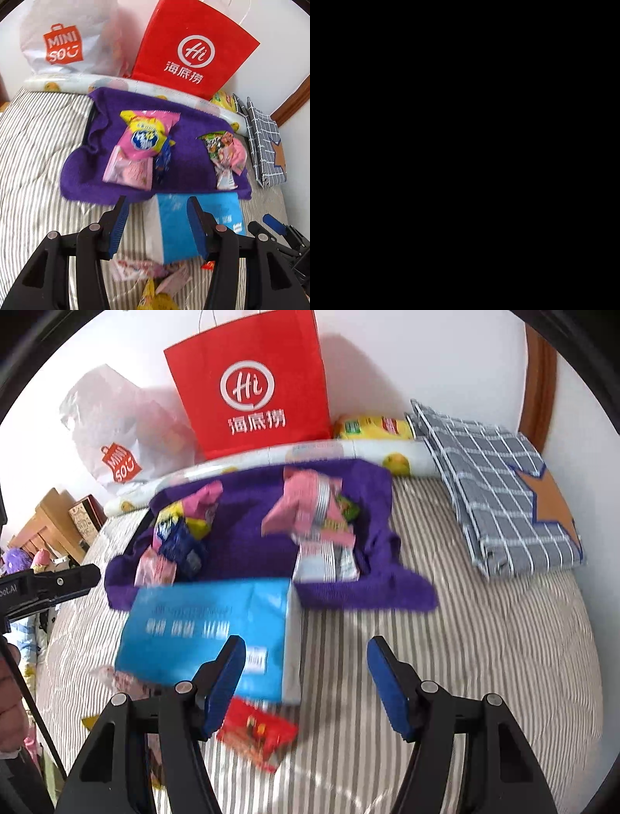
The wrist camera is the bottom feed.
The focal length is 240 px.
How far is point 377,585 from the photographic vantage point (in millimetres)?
185

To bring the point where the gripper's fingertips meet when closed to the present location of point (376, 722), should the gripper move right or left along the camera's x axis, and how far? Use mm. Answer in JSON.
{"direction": "right", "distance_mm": 54}

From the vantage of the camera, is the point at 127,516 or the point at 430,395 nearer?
the point at 430,395

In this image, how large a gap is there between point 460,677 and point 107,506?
0.65 metres

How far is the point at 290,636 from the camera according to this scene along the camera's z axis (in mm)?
157

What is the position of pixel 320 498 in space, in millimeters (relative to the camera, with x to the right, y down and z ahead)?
(11, -66, 183)

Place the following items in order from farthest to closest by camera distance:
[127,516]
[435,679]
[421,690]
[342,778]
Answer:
[127,516]
[435,679]
[342,778]
[421,690]

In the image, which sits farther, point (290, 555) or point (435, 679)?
point (290, 555)

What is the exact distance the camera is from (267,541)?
0.27m

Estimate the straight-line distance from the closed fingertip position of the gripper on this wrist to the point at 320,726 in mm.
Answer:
84

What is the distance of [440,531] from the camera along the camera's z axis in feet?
0.84

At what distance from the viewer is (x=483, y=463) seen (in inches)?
9.97

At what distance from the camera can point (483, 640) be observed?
175mm

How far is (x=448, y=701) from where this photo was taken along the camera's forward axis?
0.206 feet

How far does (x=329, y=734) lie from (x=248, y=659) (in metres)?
0.09

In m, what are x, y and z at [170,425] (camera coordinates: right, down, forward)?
(-0.252, -0.286, 0.319)

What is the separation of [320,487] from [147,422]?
0.36 m

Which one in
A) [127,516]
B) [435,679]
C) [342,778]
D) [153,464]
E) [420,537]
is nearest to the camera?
[342,778]

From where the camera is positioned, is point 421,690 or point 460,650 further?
point 460,650

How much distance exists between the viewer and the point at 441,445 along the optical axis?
9.26 inches

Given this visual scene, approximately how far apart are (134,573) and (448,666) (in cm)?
38.4

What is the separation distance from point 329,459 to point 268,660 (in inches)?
10.88

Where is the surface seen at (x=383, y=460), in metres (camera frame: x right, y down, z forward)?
(0.109, -0.169, 0.296)

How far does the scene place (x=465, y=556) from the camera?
230 millimetres

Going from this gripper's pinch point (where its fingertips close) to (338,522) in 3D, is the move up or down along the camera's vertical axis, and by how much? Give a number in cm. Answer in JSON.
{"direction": "up", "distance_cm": 8.4}

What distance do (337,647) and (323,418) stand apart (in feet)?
1.04

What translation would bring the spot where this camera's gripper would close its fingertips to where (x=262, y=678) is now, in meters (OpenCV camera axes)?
(-0.028, 0.023, 0.005)
